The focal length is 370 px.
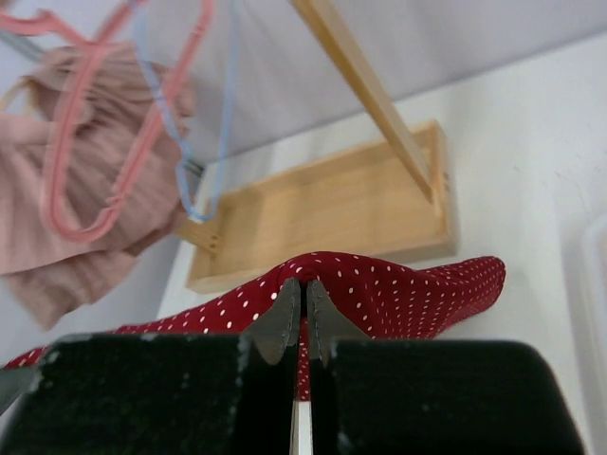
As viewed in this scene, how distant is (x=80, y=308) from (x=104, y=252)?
1.235 feet

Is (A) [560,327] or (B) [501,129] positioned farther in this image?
(B) [501,129]

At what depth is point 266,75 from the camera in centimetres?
79.4

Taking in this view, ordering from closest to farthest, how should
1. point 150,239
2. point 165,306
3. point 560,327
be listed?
point 560,327
point 150,239
point 165,306

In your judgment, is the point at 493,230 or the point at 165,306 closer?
the point at 493,230

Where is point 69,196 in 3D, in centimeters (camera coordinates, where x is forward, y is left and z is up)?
(53.7, 34.1, 4.8)

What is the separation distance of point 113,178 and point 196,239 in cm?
27.6

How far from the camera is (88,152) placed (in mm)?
572

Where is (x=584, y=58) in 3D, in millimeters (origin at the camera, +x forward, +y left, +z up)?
(604, -448, 278)

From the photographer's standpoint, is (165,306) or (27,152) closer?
(27,152)

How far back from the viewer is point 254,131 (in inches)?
38.22

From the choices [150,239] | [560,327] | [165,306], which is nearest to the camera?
[560,327]

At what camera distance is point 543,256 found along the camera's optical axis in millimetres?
511

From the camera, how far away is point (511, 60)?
67.5cm

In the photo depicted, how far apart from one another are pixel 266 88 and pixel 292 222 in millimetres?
303

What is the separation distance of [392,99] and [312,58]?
0.190 metres

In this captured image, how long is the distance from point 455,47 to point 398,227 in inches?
13.45

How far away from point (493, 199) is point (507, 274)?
125 millimetres

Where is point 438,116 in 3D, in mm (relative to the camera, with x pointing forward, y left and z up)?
(716, -250, 217)

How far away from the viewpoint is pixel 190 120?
3.188 ft

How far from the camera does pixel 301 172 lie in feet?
2.625

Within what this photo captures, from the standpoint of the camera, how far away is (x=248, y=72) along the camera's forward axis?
79.6 centimetres

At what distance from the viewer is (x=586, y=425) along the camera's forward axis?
0.416 metres
